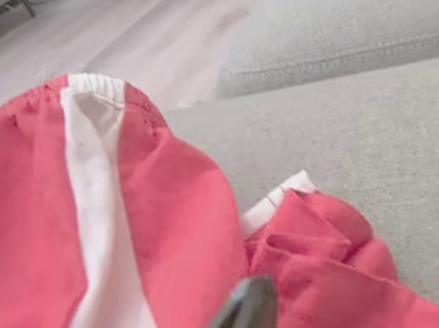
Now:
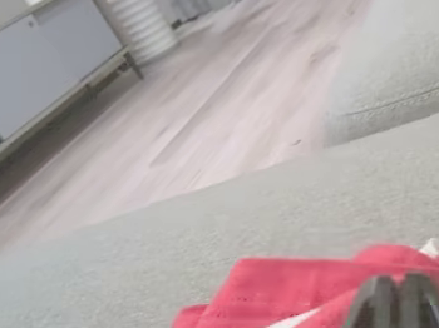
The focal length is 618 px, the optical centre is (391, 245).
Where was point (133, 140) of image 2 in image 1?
[17, 82]
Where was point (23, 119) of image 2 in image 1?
out of view
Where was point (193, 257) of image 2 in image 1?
hidden
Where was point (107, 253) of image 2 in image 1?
out of view
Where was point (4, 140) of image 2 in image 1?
out of view
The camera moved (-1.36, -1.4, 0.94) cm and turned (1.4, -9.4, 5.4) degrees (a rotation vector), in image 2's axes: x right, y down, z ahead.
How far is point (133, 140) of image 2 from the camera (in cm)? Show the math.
In image 1: (17, 82)
Lens distortion: small
Corrected for the turn = (17, 82) rotated by (-1.4, 9.4, -5.4) degrees = (134, 139)
Shift in x = 134 − 133 = 1 px, too small to triangulate
Estimated depth ≈ 215.2 cm
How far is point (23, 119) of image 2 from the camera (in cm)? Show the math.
In image 1: out of view, so can't triangulate
Estimated depth ≈ 232.2 cm
